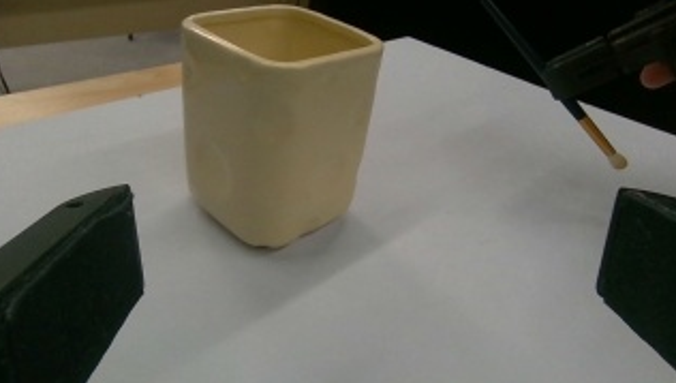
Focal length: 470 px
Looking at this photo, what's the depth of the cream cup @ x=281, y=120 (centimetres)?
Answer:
21.1 cm.
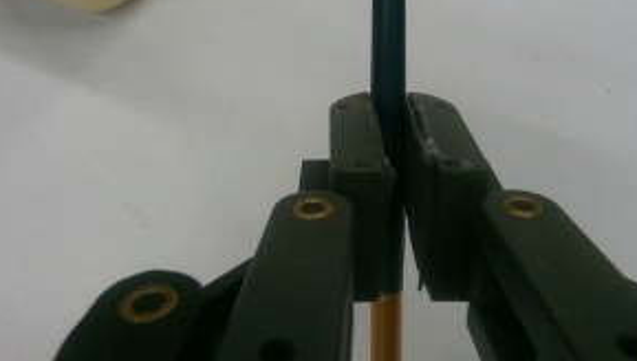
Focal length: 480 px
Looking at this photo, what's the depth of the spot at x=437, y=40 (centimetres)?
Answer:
20.4 cm.
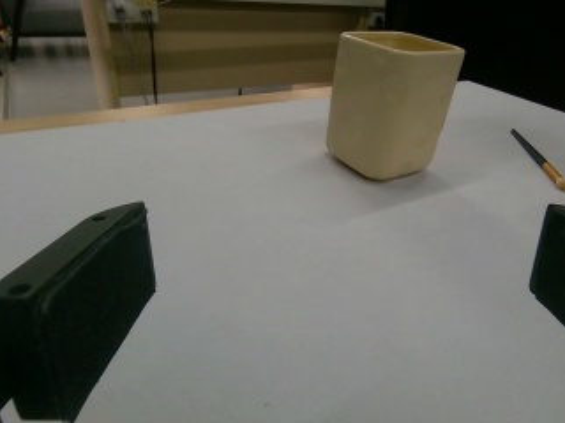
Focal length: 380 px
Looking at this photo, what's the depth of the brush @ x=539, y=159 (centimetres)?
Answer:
39.5 cm.
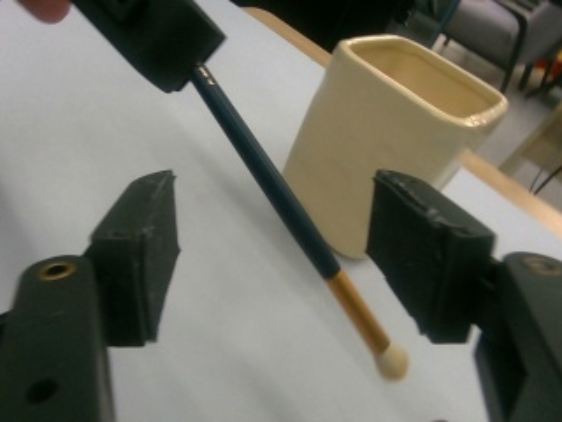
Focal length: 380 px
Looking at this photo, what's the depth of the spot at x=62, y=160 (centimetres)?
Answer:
23.1 cm.
